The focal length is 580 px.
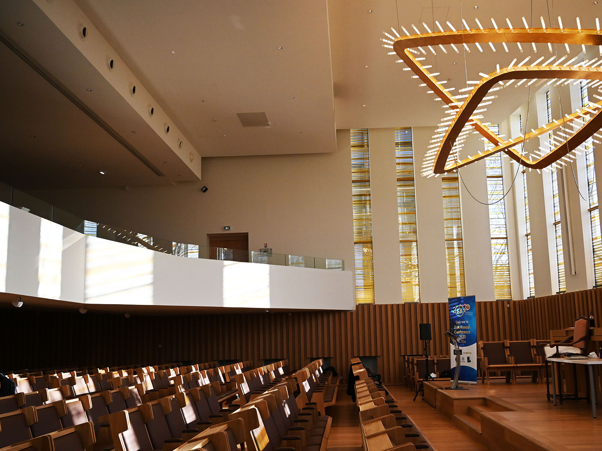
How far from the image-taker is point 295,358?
16.4 metres

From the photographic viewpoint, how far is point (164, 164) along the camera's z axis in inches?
622

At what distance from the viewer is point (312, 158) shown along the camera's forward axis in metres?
17.6

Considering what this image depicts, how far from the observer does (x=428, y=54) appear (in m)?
12.2

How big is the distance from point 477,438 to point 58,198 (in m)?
15.3

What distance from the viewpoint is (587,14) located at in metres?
11.0

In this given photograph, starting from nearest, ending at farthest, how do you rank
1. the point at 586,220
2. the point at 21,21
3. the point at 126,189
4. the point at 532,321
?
1. the point at 21,21
2. the point at 586,220
3. the point at 532,321
4. the point at 126,189

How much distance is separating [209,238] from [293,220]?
8.61 ft

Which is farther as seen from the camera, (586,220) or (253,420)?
(586,220)

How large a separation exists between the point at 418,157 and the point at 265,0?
28.7 feet

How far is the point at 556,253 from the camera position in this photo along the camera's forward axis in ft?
46.0

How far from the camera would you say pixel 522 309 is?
15802 millimetres

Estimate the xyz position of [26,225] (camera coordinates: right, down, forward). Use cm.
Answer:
(-418, 0, 913)

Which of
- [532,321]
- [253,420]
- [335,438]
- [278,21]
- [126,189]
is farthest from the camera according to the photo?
[126,189]

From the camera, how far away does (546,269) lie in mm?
14158

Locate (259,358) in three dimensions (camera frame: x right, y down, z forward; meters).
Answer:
(-1.17, 3.79, 16.53)

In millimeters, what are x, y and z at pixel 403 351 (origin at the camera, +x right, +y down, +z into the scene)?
(2921, 3594, 16224)

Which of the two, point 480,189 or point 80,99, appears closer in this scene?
point 80,99

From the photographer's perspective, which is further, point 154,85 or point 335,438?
point 154,85

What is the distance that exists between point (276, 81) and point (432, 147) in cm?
626

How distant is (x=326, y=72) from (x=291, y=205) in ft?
19.3

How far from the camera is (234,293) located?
14.1 meters

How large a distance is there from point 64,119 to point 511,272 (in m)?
12.3
